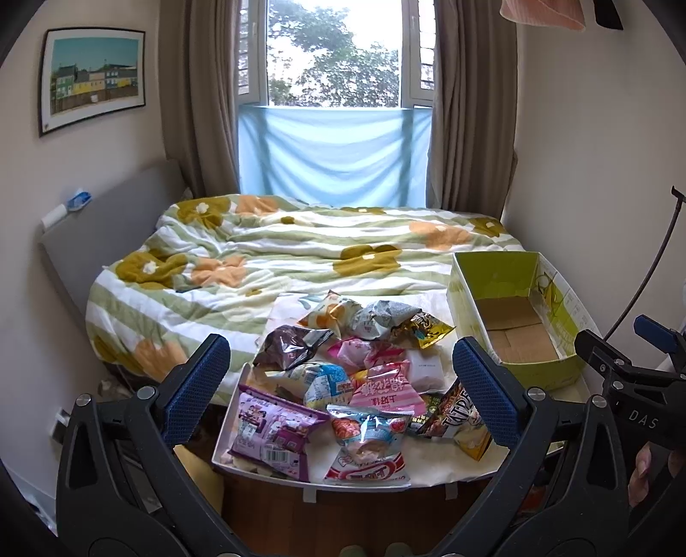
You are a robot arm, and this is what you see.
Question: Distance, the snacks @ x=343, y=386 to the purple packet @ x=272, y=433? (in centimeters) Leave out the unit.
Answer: 13.8

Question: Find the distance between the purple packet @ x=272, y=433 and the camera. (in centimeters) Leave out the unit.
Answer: 26.7

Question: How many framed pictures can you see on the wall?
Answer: You can see one framed picture on the wall.

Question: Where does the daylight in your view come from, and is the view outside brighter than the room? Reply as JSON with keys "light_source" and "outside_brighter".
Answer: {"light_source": "window", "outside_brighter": true}

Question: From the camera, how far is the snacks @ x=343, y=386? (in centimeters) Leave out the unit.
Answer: 37.3

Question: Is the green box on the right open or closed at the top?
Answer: The green box is open at the top.

